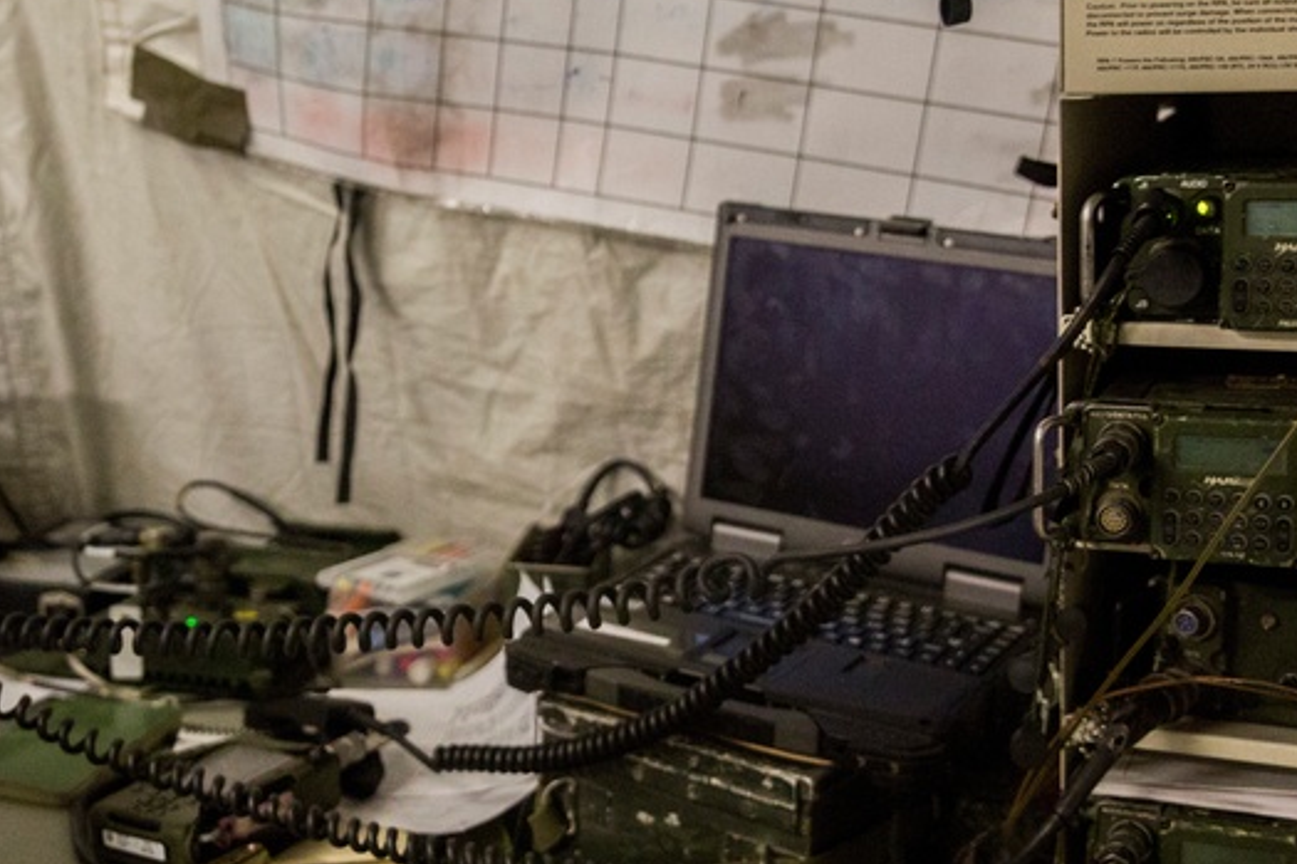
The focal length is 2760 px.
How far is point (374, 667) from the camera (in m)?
2.07
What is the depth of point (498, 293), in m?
2.26
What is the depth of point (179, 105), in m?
2.34
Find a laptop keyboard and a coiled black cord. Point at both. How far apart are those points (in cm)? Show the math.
Laptop keyboard: at (877, 622), depth ≈ 182.8 cm
Coiled black cord: at (377, 830), depth ≈ 171.1 cm
Offset in the image plane ≈ 35.1 cm
Depth offset = 182.8 - 171.1 = 11.7 cm
Distance = √(offset in the image plane² + depth offset²) = √(35.1² + 11.7²) = 37.0 cm
